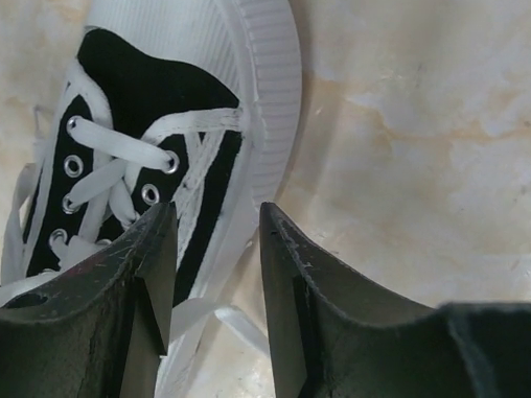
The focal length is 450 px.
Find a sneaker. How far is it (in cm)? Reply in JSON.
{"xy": [176, 121], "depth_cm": 16.2}
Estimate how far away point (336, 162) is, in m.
0.18
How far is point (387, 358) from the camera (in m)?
0.04
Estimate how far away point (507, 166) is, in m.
0.15
